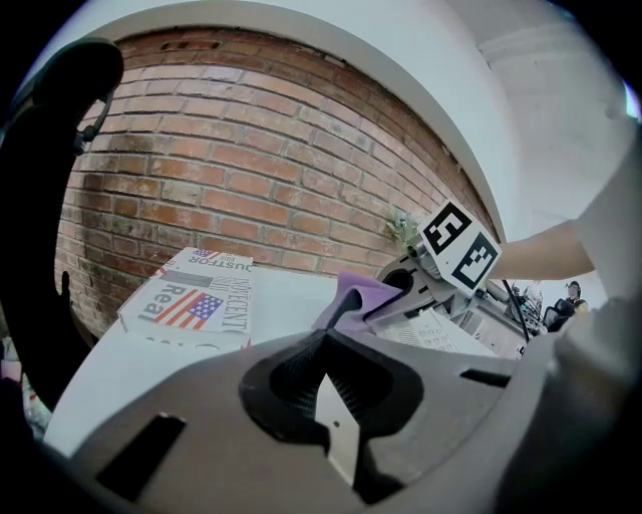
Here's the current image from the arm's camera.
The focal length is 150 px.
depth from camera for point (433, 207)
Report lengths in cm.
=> 59.3 centimetres.
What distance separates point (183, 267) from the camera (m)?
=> Depth: 0.220 metres.
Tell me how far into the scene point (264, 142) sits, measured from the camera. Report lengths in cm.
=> It's about 31.8 centimetres away.
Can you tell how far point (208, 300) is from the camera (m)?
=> About 0.178 metres from the camera.
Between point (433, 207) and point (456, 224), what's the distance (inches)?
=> They're about 24.7 inches apart.
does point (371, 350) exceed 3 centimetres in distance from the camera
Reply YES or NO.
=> YES
